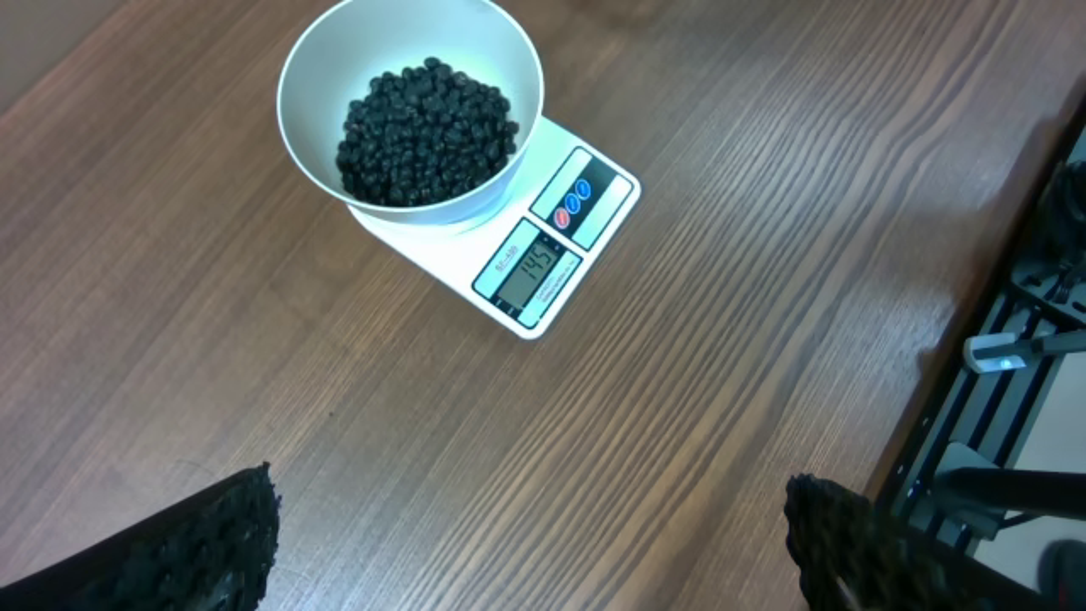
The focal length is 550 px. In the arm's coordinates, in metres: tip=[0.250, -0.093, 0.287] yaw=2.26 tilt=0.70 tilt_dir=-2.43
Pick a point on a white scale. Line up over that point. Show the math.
White scale: at (515, 255)
Where the gripper would land: (552, 459)
Error right in the picture ≈ -0.027 m
Error up in the picture ≈ 0.144 m
Picture right, in the arm's axes = (cos(yaw), sin(yaw)) = (cos(2.26), sin(2.26)) = (-0.636, 0.772)
Picture up, in the arm's axes = (-sin(yaw), cos(yaw)) = (-0.772, -0.636)
Move = error right × picture right + error up × picture up = -0.027 × (-0.636, 0.772) + 0.144 × (-0.772, -0.636) = (-0.094, -0.112) m
Goal = tip + move = (0.250, -0.093) + (-0.094, -0.112) = (0.156, -0.205) m
Length of the move = √((-0.094)² + (-0.112)²) = 0.146 m
Lined up before the move (within 0.02 m)? 0.146 ≥ 0.02, so no
